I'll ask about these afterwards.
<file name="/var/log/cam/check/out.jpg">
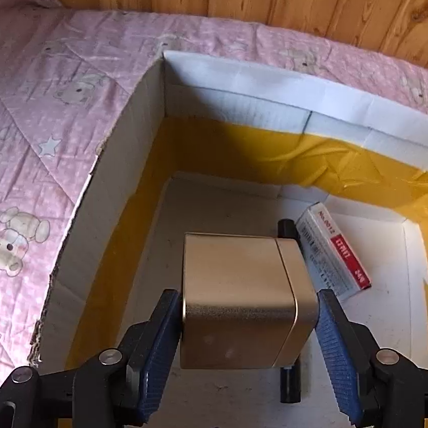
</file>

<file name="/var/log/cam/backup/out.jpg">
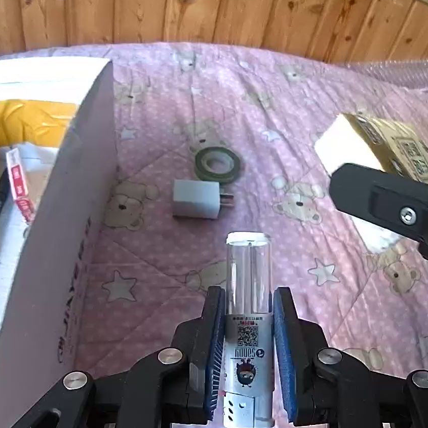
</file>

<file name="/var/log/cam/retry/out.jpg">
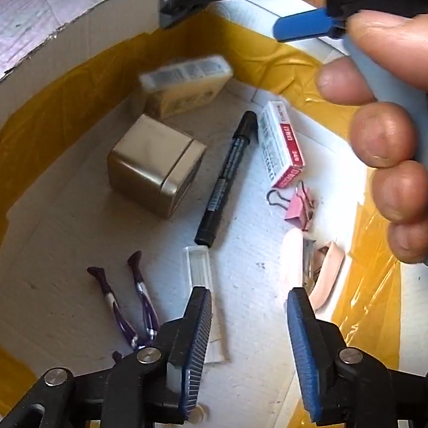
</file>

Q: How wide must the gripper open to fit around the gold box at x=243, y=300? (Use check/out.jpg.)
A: 5.0 centimeters
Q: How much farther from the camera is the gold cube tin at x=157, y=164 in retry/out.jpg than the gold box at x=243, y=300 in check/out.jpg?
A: 8.0 centimeters
